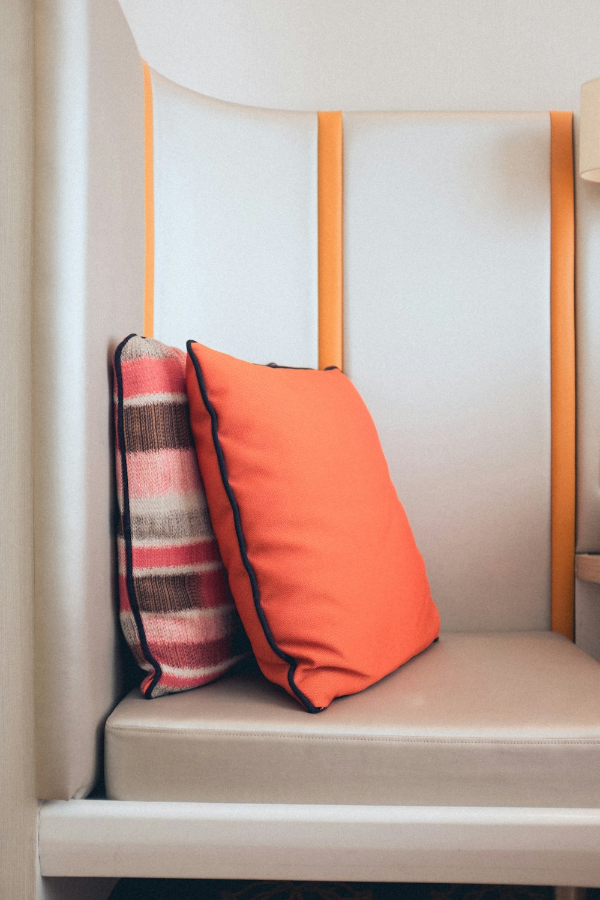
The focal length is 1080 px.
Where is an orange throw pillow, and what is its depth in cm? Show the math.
Position in the image: (308, 525)
Endpoints: (240, 360), (369, 684)
Size in the image = sqrt((369 - 240)**2 + (684 - 360)**2) = 349 px
Physical size ~ 41.5 cm
Distance from the camera = focal length * physical size / size in the image = 1080 * 41.5 / 349 = 128.4 cm
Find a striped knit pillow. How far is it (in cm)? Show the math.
Position in the image: (165, 529)
Endpoints: (141, 338), (187, 689)
Size in the image = sqrt((187 - 141)**2 + (689 - 338)**2) = 354 px
Physical size ~ 42.5 cm
Distance from the camera = focal length * physical size / size in the image = 1080 * 42.5 / 354 = 129.7 cm
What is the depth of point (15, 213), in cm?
118.2
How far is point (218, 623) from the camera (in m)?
1.320
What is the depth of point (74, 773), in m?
1.199
